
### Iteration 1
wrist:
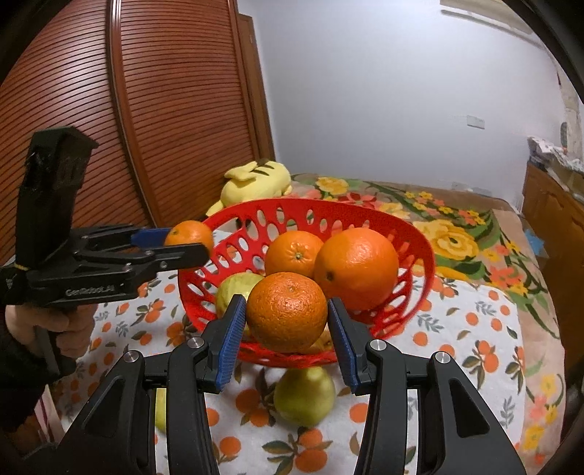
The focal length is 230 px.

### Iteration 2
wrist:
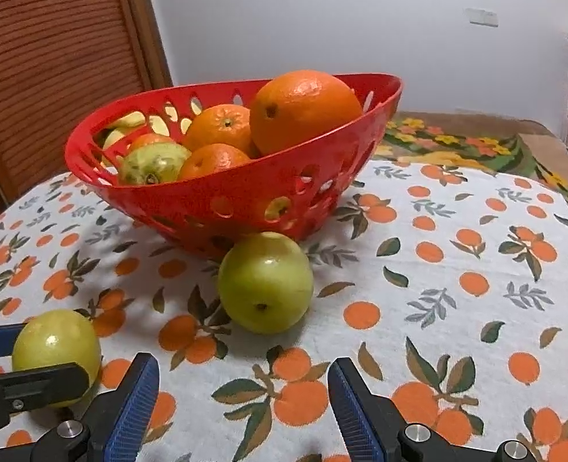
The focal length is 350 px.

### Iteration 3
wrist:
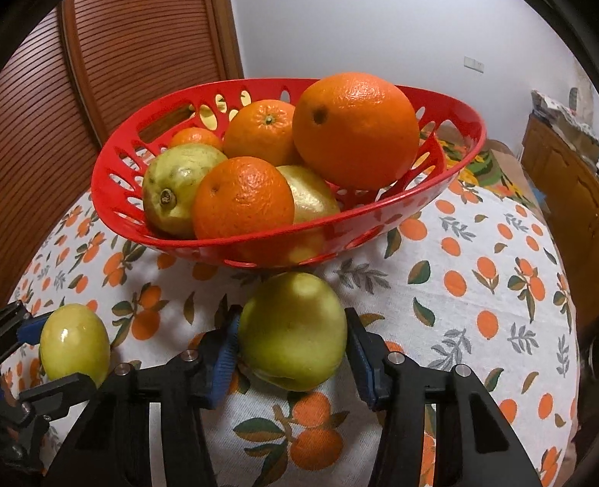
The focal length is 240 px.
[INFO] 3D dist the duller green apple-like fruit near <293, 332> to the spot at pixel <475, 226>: 19.5 centimeters
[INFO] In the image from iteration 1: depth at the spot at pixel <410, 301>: 24.6 centimeters
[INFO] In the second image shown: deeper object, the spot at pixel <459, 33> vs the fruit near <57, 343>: The spot at pixel <459, 33>
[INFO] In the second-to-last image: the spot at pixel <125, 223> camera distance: 31.0 centimeters
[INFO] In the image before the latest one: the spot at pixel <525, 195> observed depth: 28.3 centimeters
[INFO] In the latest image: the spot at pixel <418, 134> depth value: 11.6 centimeters
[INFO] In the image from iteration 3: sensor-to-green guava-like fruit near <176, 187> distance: 10.0 centimeters
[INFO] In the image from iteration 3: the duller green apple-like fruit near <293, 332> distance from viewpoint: 8.6 centimeters
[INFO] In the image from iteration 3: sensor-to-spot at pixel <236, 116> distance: 16.2 centimeters
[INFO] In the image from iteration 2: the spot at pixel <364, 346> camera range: 17.6 centimeters
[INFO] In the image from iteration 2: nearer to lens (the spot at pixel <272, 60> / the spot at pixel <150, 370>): The spot at pixel <150, 370>
